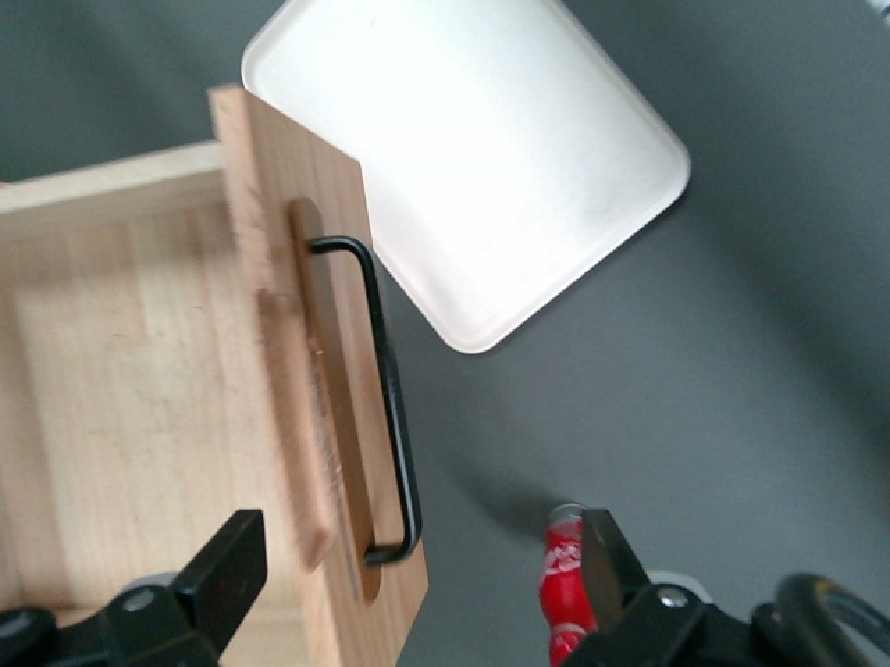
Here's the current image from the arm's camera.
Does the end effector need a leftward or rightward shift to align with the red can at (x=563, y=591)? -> right
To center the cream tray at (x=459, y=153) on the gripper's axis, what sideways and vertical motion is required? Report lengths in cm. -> right: 1.5 centimetres; up: 17.6 centimetres
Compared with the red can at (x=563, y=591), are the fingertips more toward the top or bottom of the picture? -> top
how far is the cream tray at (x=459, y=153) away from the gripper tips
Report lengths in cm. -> 41.0 centimetres
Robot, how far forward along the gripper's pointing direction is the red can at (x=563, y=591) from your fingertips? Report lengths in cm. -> 22.4 centimetres
